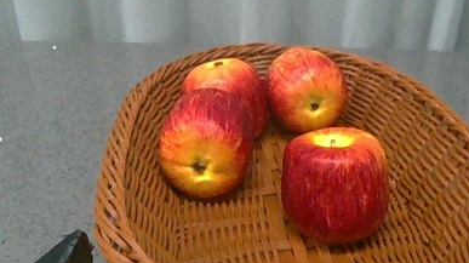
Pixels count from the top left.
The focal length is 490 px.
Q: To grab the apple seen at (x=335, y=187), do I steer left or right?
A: Right.
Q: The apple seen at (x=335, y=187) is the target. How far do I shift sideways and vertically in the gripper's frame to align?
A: It's 4.3 centimetres to the right and 8.9 centimetres down in the gripper's frame.
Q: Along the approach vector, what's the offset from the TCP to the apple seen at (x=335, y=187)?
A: 14.1 centimetres from the fingertips.
